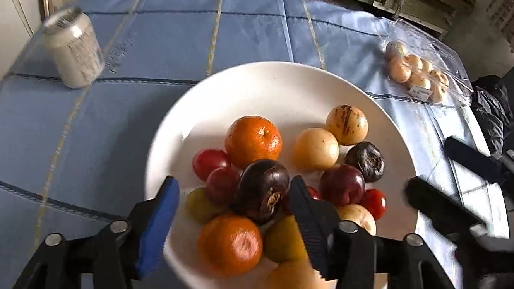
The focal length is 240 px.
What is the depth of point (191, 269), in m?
0.139
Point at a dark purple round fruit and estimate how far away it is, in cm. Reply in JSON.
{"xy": [264, 182], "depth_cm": 14.1}
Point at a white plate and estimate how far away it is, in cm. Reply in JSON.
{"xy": [297, 96], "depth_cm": 26.2}
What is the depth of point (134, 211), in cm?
8.5
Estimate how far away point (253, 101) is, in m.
0.252
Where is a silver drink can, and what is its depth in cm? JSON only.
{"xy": [71, 42], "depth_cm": 20.3}
